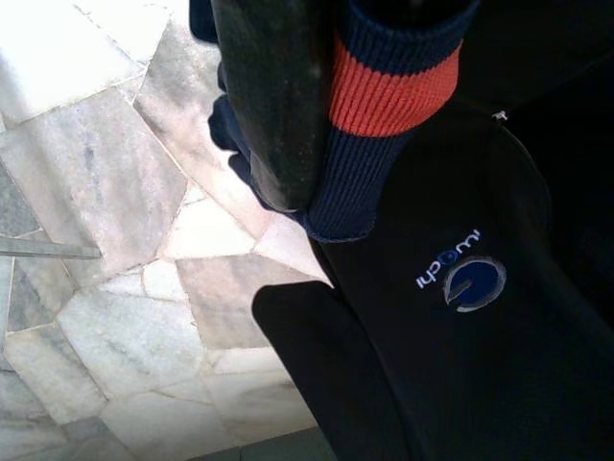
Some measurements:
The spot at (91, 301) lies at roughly 30.9 inches from the camera.
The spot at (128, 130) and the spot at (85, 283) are 13.0 inches apart.
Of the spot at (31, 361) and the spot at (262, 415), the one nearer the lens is the spot at (31, 361).
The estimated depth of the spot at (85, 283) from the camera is 30.1 inches.
